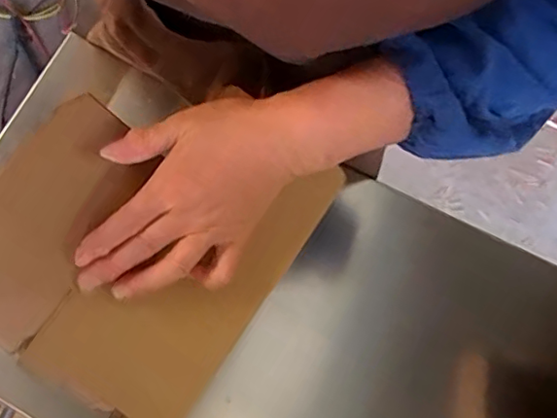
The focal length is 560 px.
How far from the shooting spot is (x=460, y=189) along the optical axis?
5.177 ft

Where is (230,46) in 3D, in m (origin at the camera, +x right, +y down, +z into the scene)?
(-0.039, -0.126, 0.432)

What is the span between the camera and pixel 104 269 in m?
0.359

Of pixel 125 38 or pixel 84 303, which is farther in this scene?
pixel 125 38

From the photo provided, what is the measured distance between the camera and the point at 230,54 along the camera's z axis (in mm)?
442

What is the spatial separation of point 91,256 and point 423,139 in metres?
0.219

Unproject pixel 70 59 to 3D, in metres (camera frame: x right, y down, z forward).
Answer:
(-0.250, -0.180, 0.629)

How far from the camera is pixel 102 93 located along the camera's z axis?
0.640 meters

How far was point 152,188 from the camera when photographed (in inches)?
14.13

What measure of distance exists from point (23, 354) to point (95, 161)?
138 mm

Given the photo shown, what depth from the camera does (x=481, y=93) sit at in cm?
35.5

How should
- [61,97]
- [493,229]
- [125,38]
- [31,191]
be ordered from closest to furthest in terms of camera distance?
[31,191] < [125,38] < [61,97] < [493,229]

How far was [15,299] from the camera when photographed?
1.141 feet

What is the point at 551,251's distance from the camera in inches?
62.19

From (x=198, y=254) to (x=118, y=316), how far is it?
0.229 ft

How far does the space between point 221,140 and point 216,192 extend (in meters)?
0.034

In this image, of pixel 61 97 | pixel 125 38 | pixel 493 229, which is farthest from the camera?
pixel 493 229

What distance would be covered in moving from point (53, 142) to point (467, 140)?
25.7cm

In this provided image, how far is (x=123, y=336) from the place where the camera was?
368 mm

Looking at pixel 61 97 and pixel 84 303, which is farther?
pixel 61 97

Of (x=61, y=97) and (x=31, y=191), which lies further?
(x=61, y=97)

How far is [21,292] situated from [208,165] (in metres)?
0.151

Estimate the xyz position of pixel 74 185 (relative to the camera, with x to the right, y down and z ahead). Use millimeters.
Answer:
(-141, -16, 366)
